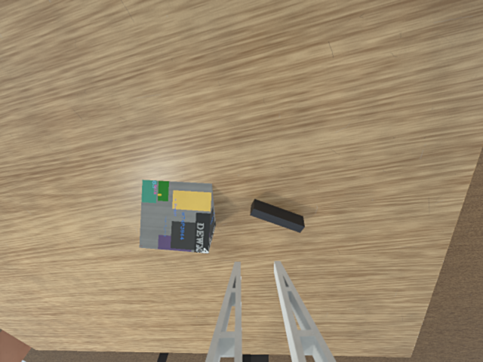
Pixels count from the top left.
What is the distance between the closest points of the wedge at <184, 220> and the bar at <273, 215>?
0.044 metres
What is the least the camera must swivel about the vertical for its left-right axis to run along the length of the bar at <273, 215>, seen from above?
21 deg
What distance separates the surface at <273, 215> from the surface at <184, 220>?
0.101 metres
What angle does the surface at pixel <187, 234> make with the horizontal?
34 deg
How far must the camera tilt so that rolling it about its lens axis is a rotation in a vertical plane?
54 deg
